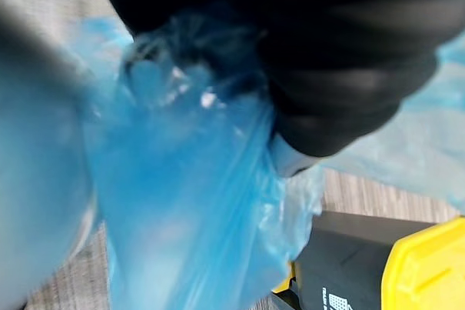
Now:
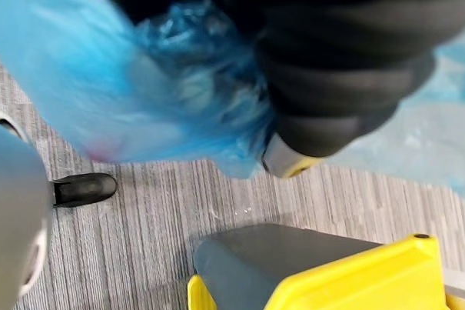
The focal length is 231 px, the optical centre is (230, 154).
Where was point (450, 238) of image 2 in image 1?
hidden
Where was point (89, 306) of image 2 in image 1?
hidden
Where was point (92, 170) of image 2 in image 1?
hidden
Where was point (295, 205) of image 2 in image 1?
[337, 192]
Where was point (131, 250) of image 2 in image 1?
hidden
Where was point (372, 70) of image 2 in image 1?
on the gripper
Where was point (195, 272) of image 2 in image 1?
hidden
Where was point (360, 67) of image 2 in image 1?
on the gripper
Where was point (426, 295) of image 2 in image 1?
out of view
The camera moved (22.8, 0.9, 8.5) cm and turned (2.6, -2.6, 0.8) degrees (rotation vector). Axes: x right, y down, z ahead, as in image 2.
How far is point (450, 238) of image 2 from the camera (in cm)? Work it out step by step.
In image 1: hidden, so can't triangulate
Depth by eye ≈ 114.7 cm
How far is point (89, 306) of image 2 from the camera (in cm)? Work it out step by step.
In image 1: hidden, so can't triangulate
Depth by eye ≈ 51.5 cm
